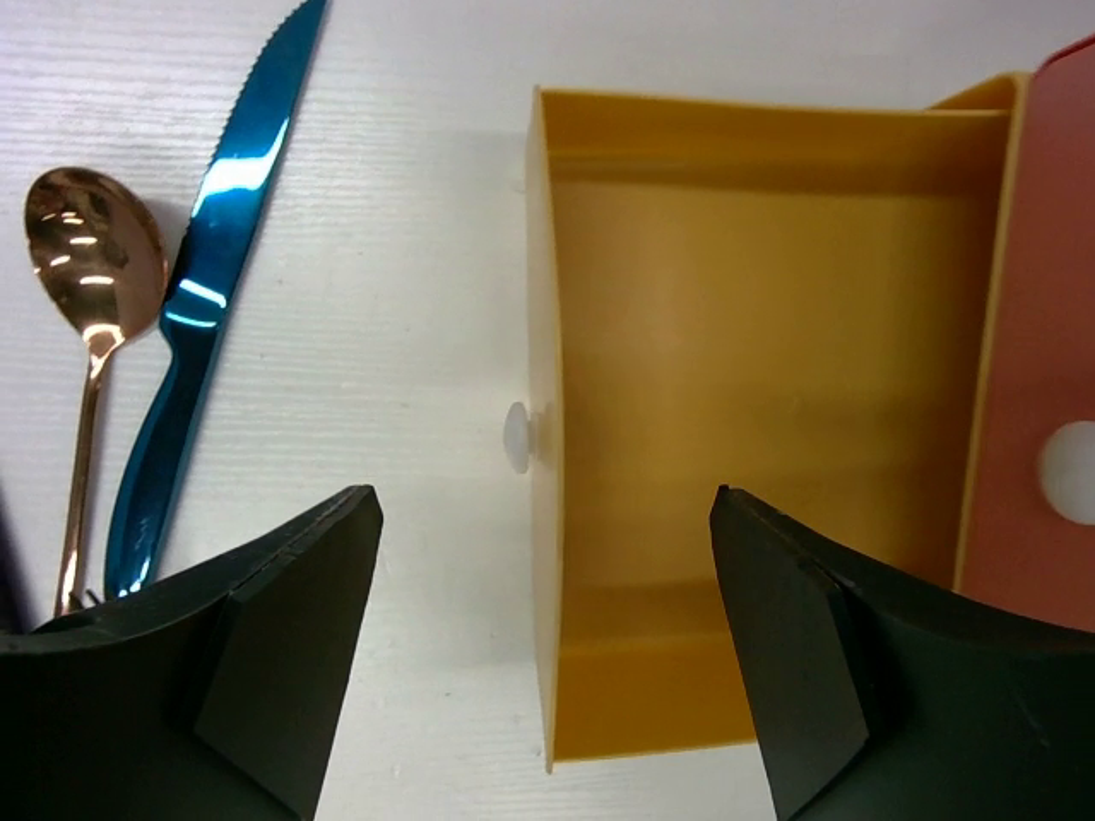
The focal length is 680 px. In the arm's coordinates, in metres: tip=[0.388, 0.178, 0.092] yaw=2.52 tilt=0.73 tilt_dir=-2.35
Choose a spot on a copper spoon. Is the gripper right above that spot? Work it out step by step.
Copper spoon: at (93, 235)
Where the gripper would land: (511, 432)
Error right in the picture ≈ -0.120 m
Error up in the picture ≈ 0.065 m
Picture right, in the arm's axes = (cos(yaw), sin(yaw)) = (cos(2.52), sin(2.52)) = (-0.813, 0.582)
Picture up, in the arm's axes = (-sin(yaw), cos(yaw)) = (-0.582, -0.813)
Move = error right × picture right + error up × picture up = -0.120 × (-0.813, 0.582) + 0.065 × (-0.582, -0.813) = (0.060, -0.123) m
New position = tip + move = (0.388, 0.178) + (0.060, -0.123) = (0.448, 0.055) m
Length of the move = √(0.060² + (-0.123)²) = 0.137 m
Lined up (within 0.02 m)? 0.137 ≥ 0.02, so no
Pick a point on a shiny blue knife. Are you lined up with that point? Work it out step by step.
Shiny blue knife: at (236, 183)
Where the gripper would land: (511, 432)
Error right in the picture ≈ -0.087 m
Error up in the picture ≈ 0.084 m
Picture right, in the arm's axes = (cos(yaw), sin(yaw)) = (cos(2.52), sin(2.52)) = (-0.813, 0.582)
Picture up, in the arm's axes = (-sin(yaw), cos(yaw)) = (-0.582, -0.813)
Move = error right × picture right + error up × picture up = -0.087 × (-0.813, 0.582) + 0.084 × (-0.582, -0.813) = (0.022, -0.119) m
New position = tip + move = (0.388, 0.178) + (0.022, -0.119) = (0.410, 0.059) m
Length of the move = √(0.022² + (-0.119)²) = 0.121 m
Lined up (within 0.02 m)? 0.121 ≥ 0.02, so no
